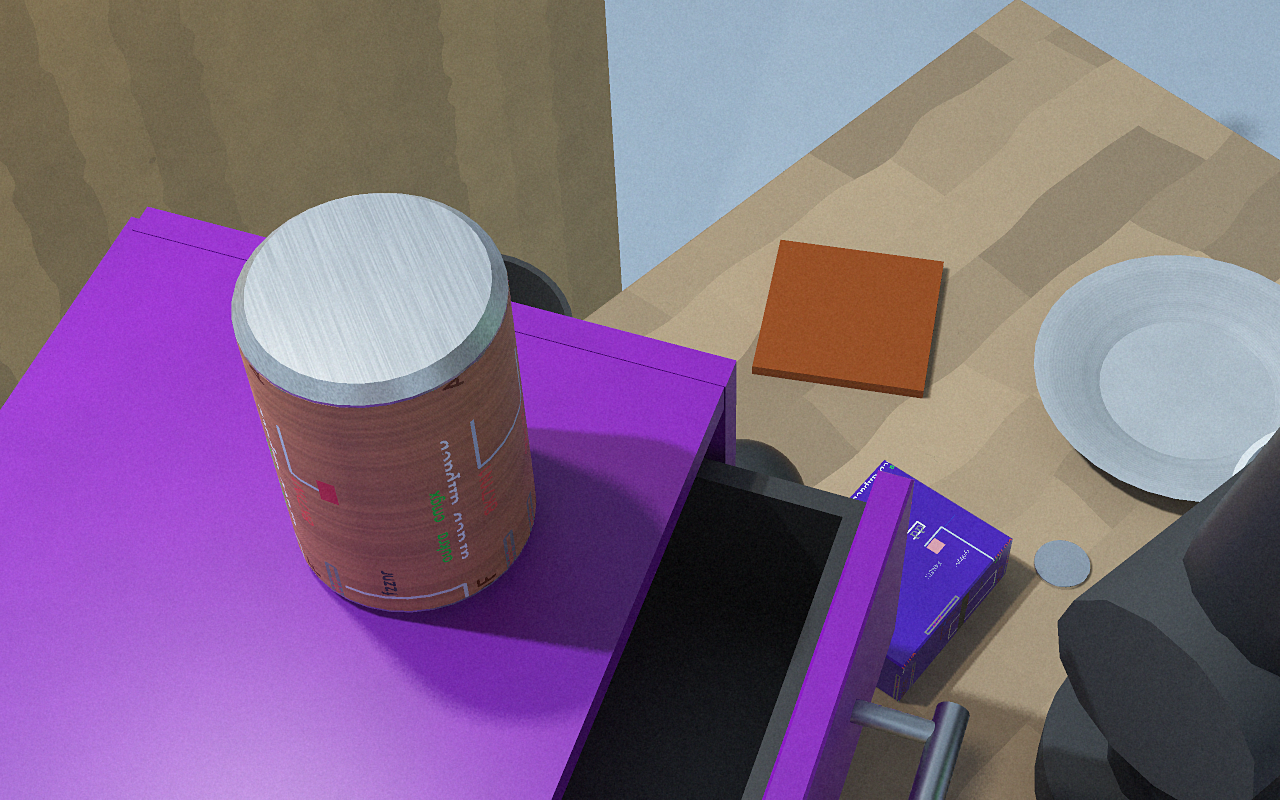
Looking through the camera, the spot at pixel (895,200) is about 1.009 m away.
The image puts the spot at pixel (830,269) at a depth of 0.975 m.
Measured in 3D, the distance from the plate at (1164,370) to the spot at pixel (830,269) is 0.163 m.
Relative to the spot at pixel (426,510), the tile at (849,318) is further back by 0.396 m.
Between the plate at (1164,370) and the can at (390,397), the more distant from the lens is the plate.
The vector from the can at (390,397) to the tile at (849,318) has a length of 0.468 m.
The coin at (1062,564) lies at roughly 0.875 m from the camera.
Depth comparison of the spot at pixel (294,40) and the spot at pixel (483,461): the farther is the spot at pixel (294,40).
